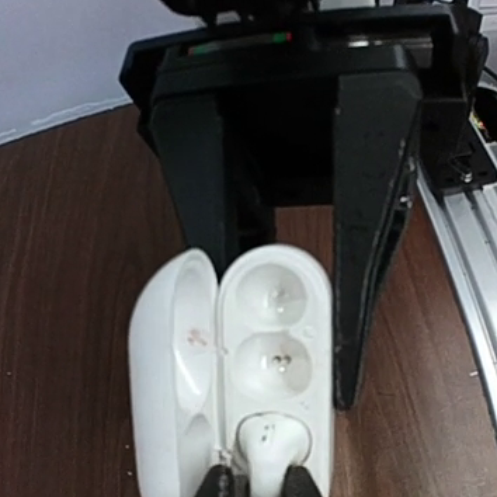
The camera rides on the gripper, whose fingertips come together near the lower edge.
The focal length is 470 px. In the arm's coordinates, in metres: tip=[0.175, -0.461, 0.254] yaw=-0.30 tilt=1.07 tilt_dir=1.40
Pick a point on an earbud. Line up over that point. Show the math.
Earbud: pixel (274, 441)
Going straight down, the gripper lands at: (258, 486)
Offset right in the picture ≈ 0.006 m
Offset up in the picture ≈ 0.008 m
Picture right, in the arm's axes = (cos(yaw), sin(yaw)) = (cos(-0.30), sin(-0.30)) = (0.955, -0.296)
Picture up, in the arm's axes = (-sin(yaw), cos(yaw)) = (0.296, 0.955)
Move = offset right * picture right + offset up * picture up = 0.006 * (0.955, -0.296) + 0.008 * (0.296, 0.955) = (0.008, 0.006) m
New position = tip + move = (0.175, -0.461) + (0.008, 0.006) = (0.183, -0.455) m
Length of the move = sqrt(0.008^2 + 0.006^2) = 0.010 m
Lined up before the move (within 0.02 m)? 0.010 < 0.02, so yes
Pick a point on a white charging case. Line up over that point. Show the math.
White charging case: pixel (236, 350)
Going straight down, the gripper lands at: (258, 486)
Offset right in the picture ≈ -0.001 m
Offset up in the picture ≈ 0.027 m
Picture right, in the arm's axes = (cos(yaw), sin(yaw)) = (cos(-0.30), sin(-0.30)) = (0.955, -0.296)
Picture up, in the arm's axes = (-sin(yaw), cos(yaw)) = (0.296, 0.955)
Move = offset right * picture right + offset up * picture up = -0.001 * (0.955, -0.296) + 0.027 * (0.296, 0.955) = (0.007, 0.026) m
New position = tip + move = (0.175, -0.461) + (0.007, 0.026) = (0.182, -0.435) m
Length of the move = sqrt(0.007^2 + 0.026^2) = 0.027 m
Lined up before the move (within 0.02 m)? 0.027 >= 0.02, so no
